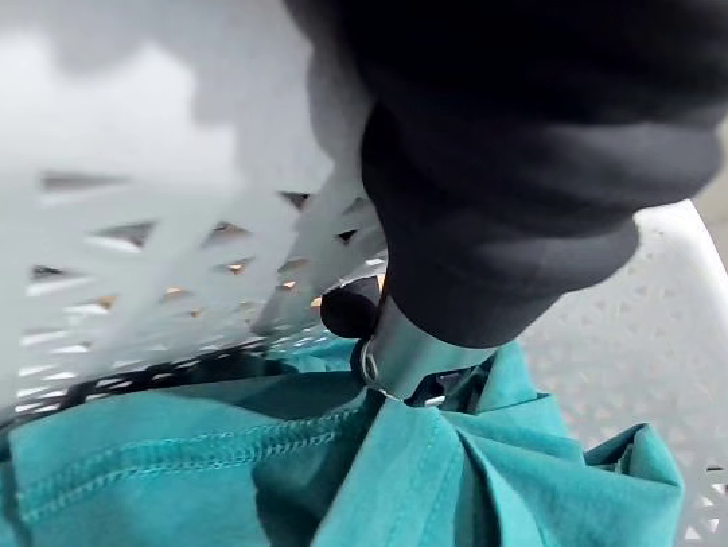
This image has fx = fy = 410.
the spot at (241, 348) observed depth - 12.3 cm
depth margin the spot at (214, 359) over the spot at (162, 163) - 7.2 cm
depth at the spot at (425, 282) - 7.5 cm
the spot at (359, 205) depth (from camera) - 8.0 cm
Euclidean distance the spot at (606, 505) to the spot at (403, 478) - 5.5 cm
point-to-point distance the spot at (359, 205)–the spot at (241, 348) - 6.7 cm
